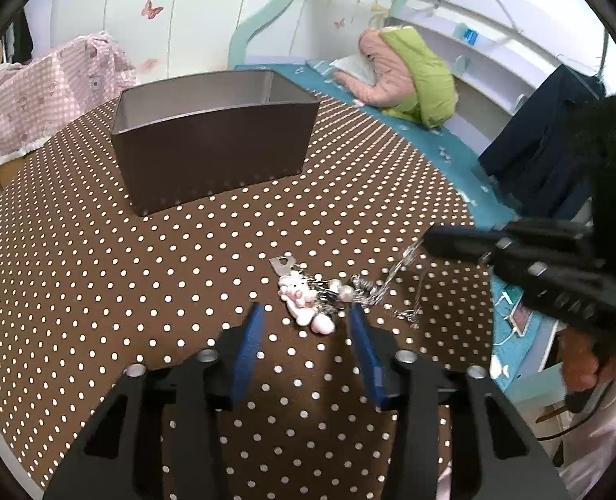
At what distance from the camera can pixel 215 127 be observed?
128 millimetres

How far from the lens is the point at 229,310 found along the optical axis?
0.127 meters

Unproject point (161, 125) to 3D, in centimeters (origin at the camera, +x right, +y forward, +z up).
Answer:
(-8.1, 10.6, 6.8)

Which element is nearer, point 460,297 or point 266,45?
point 460,297

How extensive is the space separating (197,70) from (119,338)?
62.49 inches

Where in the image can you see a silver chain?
[375, 295]

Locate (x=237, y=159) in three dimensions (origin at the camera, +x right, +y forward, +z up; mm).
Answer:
(-49, 159, 63)

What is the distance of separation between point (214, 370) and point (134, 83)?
4.447ft

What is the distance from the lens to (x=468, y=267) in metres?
0.190

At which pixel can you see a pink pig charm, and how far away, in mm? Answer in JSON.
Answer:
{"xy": [306, 304], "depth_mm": 128}

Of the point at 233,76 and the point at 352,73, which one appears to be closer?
the point at 233,76

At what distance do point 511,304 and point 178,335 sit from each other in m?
0.775

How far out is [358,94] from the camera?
1.136 meters

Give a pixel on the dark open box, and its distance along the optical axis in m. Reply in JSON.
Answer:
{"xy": [213, 141], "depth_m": 0.136}

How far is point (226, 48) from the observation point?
3.435 ft

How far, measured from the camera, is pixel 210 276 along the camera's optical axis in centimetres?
13.5

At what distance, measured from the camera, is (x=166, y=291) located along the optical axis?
4.83 inches

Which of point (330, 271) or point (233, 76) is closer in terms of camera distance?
point (330, 271)

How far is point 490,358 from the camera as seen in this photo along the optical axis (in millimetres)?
139

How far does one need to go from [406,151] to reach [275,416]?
1.029 feet
